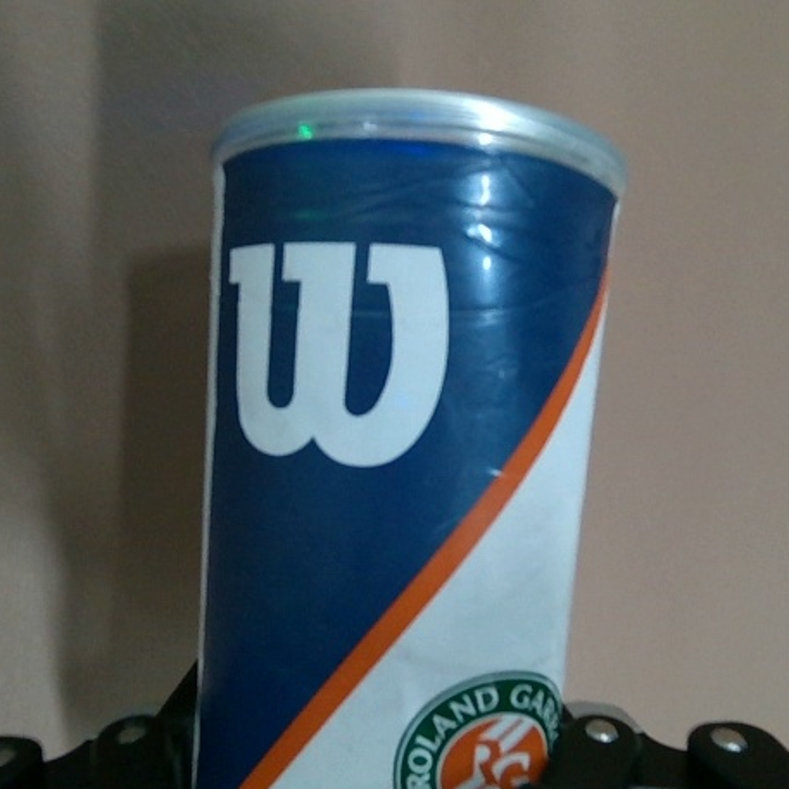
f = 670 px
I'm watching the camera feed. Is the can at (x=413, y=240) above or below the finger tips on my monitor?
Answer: above
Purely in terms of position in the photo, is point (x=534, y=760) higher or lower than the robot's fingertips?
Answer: lower
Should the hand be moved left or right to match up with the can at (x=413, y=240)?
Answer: right
